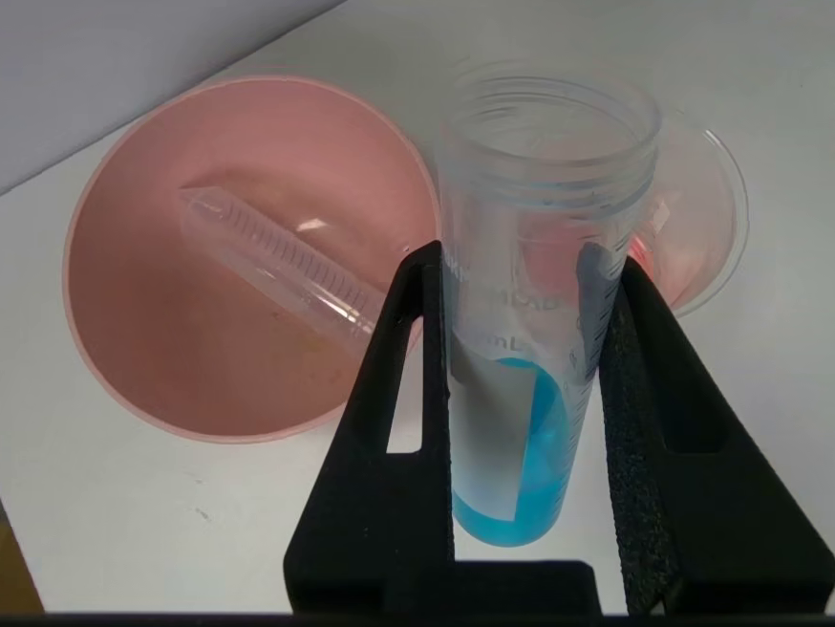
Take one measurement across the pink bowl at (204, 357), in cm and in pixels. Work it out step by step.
Actual span ≈ 14.7 cm
Edges: (146, 419), (330, 86)
Span in the image = √((330 − 146)² + (419 − 86)²) = 380 px
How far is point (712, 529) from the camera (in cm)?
6.7
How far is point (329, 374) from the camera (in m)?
0.287
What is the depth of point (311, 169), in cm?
29.6
